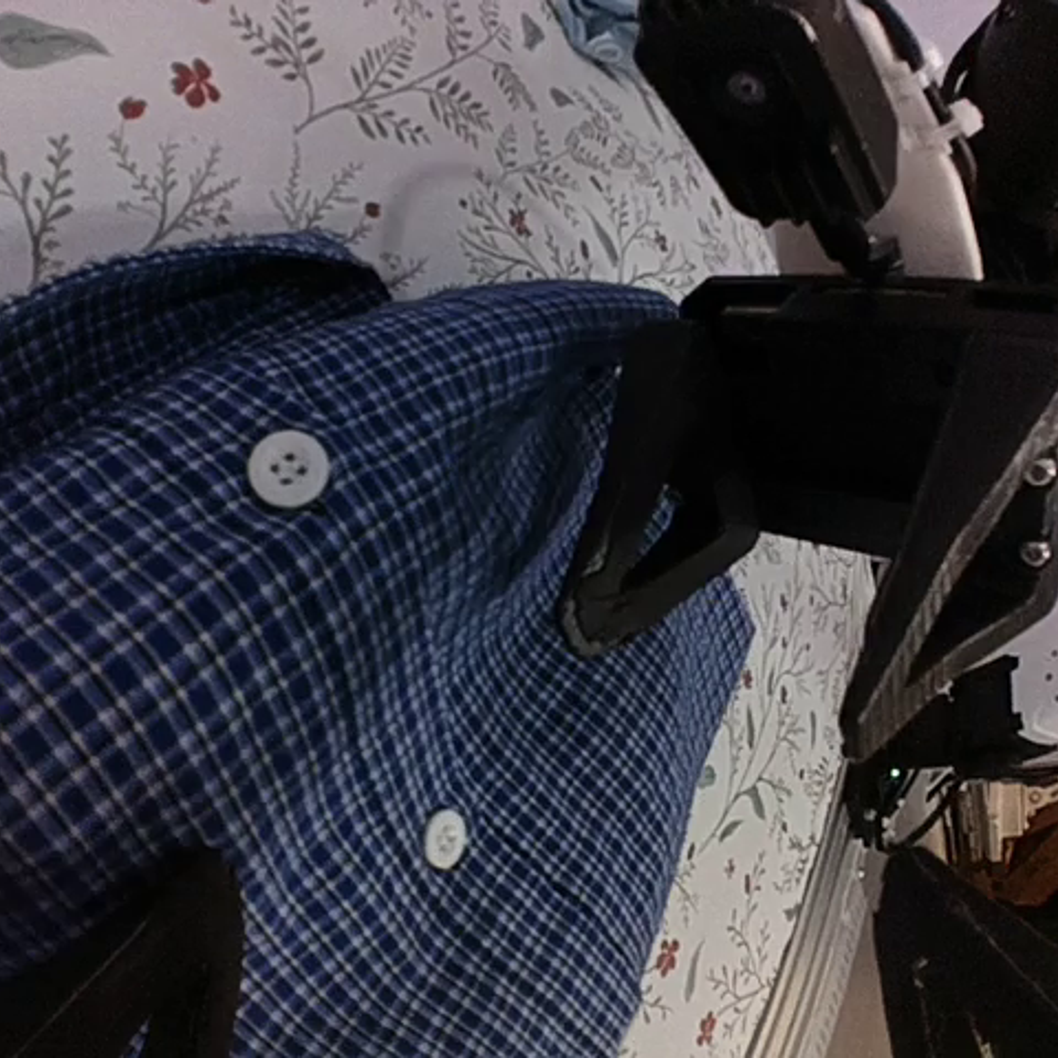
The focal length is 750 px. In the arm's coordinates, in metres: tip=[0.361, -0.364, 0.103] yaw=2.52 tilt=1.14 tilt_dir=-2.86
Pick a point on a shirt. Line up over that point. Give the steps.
Shirt: at (192, 660)
Where the gripper would land: (342, 864)
Error right in the picture ~ -0.042 m
Error up in the picture ~ 0.030 m
Picture right, in the arm's axes = (cos(yaw), sin(yaw)) = (cos(2.52), sin(2.52)) = (-0.813, 0.582)
Picture up, in the arm's axes = (-sin(yaw), cos(yaw)) = (-0.582, -0.813)
Move = error right * picture right + error up * picture up = -0.042 * (-0.813, 0.582) + 0.030 * (-0.582, -0.813) = (0.017, -0.049) m
Goal = tip + move = (0.361, -0.364) + (0.017, -0.049) = (0.378, -0.413) m
Distance to move = sqrt(0.017**2 + (-0.049)**2) = 0.052 m
Already lined up (within 0.02 m)? 0.052 >= 0.02, so no
